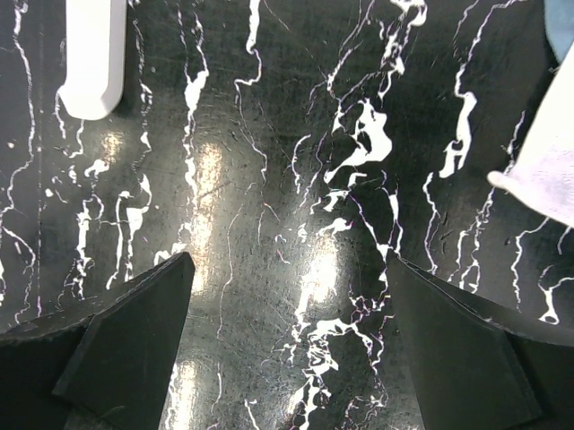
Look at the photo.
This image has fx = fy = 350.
the off-white cloth at pixel <538, 184> distance from fingertips	0.137 m
